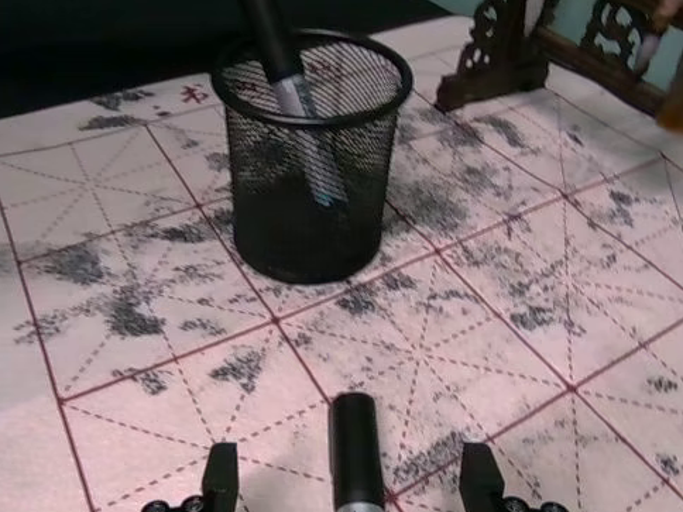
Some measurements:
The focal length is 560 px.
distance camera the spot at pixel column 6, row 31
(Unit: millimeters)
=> about 474 millimeters
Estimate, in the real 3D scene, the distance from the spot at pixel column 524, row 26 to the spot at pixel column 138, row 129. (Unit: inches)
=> about 10.5 inches
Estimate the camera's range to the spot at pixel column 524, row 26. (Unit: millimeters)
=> about 379 millimeters
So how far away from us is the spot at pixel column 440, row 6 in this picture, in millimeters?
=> about 568 millimeters
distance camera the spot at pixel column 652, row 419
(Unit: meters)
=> about 0.241 meters
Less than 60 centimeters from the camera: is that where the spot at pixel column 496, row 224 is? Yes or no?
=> yes
